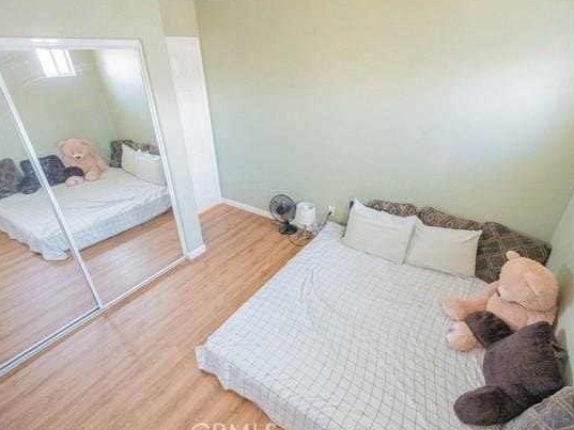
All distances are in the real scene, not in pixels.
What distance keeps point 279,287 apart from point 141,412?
3.62ft

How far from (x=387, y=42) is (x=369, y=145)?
79 centimetres

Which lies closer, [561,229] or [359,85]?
[561,229]

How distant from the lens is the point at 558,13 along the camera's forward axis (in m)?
1.59

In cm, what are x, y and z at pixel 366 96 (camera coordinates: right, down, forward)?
(68, -100, 239)

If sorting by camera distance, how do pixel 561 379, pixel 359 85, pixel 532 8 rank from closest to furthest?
1. pixel 561 379
2. pixel 532 8
3. pixel 359 85

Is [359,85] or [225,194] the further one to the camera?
[225,194]

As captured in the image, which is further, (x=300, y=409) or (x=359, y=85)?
(x=359, y=85)

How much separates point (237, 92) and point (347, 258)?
218 centimetres

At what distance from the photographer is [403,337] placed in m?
1.68

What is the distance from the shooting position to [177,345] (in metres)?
2.07

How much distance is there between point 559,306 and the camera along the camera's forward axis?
59.1 inches

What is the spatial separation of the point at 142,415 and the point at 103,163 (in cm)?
183

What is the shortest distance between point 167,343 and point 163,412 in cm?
50

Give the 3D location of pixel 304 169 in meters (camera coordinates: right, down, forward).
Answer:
(0.19, -0.49, 3.05)

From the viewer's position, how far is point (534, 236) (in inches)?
81.0

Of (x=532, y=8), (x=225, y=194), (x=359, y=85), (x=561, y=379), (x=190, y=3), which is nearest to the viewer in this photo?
(x=561, y=379)

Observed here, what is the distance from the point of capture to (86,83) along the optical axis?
207 centimetres

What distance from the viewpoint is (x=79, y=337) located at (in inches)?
85.8

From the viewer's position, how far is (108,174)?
2.40 meters

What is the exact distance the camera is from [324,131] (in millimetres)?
2740

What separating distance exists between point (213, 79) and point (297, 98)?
3.81 feet

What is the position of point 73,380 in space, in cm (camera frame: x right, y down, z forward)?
(-139, 109, 188)
